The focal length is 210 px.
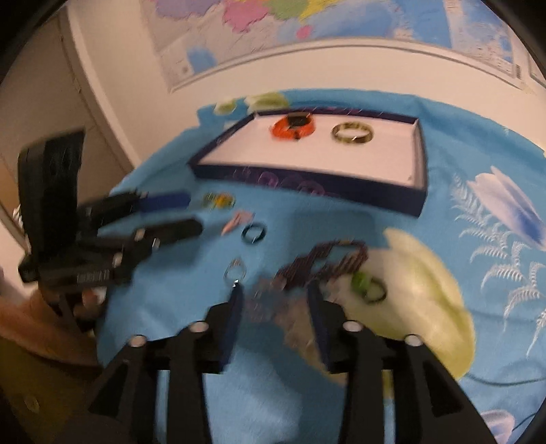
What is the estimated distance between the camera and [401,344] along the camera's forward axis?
0.064 m

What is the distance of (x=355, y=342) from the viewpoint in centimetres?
6.6

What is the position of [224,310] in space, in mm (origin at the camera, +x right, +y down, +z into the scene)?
(-23, 33, 88)

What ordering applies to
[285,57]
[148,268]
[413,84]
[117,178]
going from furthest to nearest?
[117,178], [285,57], [413,84], [148,268]

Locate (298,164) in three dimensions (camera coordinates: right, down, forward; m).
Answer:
(0.030, -0.087, 0.243)

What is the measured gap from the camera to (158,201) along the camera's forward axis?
0.596 feet

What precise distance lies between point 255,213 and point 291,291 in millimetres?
92

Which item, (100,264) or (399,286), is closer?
(100,264)

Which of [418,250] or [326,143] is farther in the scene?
[326,143]

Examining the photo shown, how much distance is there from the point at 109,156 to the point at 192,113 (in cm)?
82.2

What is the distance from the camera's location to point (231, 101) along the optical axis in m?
0.458

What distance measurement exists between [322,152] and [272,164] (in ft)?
0.219

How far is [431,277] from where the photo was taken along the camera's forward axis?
0.382 feet

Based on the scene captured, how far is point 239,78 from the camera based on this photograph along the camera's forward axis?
1.334 feet

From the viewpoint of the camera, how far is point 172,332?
5.66 inches

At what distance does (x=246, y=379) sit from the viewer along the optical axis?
11.1 cm

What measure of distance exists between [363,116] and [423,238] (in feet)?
0.737
